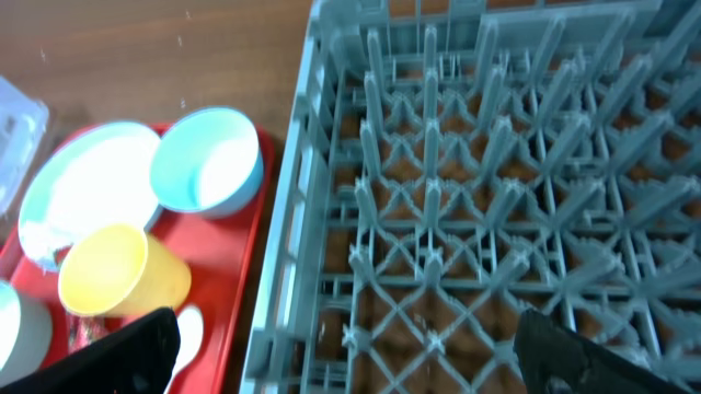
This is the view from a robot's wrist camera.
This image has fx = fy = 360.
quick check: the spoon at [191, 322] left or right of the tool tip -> left
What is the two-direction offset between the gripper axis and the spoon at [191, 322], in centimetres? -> left by 14.8 centimetres, down by 17.5 centimetres
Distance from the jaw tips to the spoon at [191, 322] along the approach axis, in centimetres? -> 18.0 centimetres
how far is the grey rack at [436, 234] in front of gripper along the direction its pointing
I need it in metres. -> 0.202 metres
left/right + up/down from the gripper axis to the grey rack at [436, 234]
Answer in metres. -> right by 0.078 metres, down by 0.092 metres
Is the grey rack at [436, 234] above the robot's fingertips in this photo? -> yes
